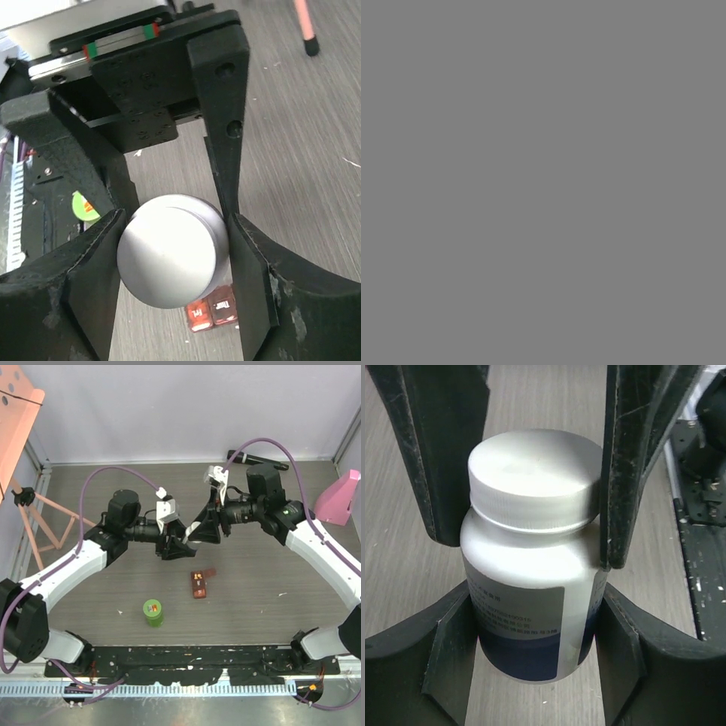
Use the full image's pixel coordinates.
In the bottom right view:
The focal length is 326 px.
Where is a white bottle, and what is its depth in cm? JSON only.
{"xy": [523, 561], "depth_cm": 8.8}
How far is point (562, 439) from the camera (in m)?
0.098
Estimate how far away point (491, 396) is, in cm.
52.4
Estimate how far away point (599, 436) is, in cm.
50.8
